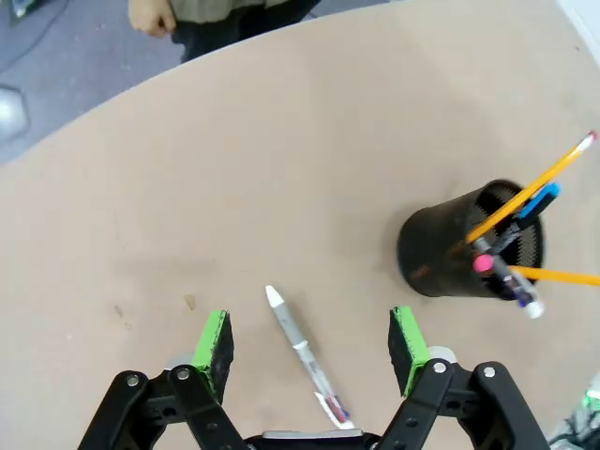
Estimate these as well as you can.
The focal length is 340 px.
Q: Give me the range from the camera to the pen holder at (449, 251).
[A] 207 millimeters
[B] 322 millimeters
A: [A] 207 millimeters
Q: What's farther from the viewpoint: the spot at pixel (347, 268) or the spot at pixel (536, 209)?
[A] the spot at pixel (536, 209)
[B] the spot at pixel (347, 268)
A: [B] the spot at pixel (347, 268)
Q: At what distance from the camera does the spot at pixel (160, 98) appear?
[A] 259 millimeters
[B] 136 millimeters
[C] 71 millimeters
[D] 492 millimeters
A: [A] 259 millimeters
Q: What distance separates the spot at pixel (52, 232) from the camera?
[A] 228 millimeters
[B] 107 millimeters
A: [A] 228 millimeters
Q: What is the depth value of the spot at pixel (22, 118)?
[A] 946 millimeters
[B] 1968 millimeters
A: [A] 946 millimeters
Q: What's the distance between the spot at pixel (52, 232) and the pen holder at (449, 251)?
[A] 304 millimeters
[B] 152 millimeters
[C] 38 millimeters
[D] 77 millimeters
A: [A] 304 millimeters
Q: Guess how far the spot at pixel (102, 312) is from the lens.
[A] 83 millimeters
[B] 231 millimeters
[C] 138 millimeters
A: [B] 231 millimeters
